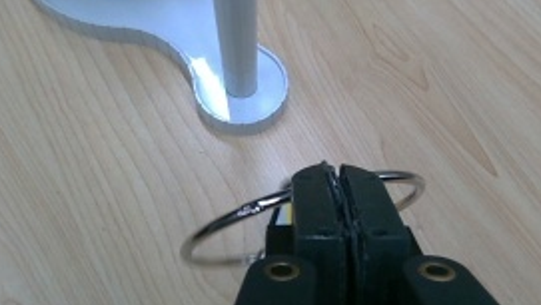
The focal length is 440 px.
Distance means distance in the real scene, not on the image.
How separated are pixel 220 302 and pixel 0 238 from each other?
0.412ft

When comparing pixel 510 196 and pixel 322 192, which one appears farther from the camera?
pixel 510 196

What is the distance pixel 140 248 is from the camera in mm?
242

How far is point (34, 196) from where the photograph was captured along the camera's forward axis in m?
0.25

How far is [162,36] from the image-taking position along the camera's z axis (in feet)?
0.93

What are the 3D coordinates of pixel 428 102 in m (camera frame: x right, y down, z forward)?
(0.104, -0.033, 0.282)

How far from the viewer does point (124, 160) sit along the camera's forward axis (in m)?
0.26

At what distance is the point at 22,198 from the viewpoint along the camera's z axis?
0.25m

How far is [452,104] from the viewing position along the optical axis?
28.2 centimetres

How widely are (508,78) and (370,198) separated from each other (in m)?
0.25

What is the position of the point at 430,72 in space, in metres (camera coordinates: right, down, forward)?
(0.109, -0.054, 0.292)

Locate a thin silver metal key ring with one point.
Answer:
[224,230]

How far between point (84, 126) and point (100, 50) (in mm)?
55

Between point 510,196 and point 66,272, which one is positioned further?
point 510,196

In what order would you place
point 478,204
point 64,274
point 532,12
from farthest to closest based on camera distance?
point 532,12
point 478,204
point 64,274

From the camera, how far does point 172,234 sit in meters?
0.24

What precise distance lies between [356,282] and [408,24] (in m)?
0.27

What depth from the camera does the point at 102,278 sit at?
23.5 centimetres
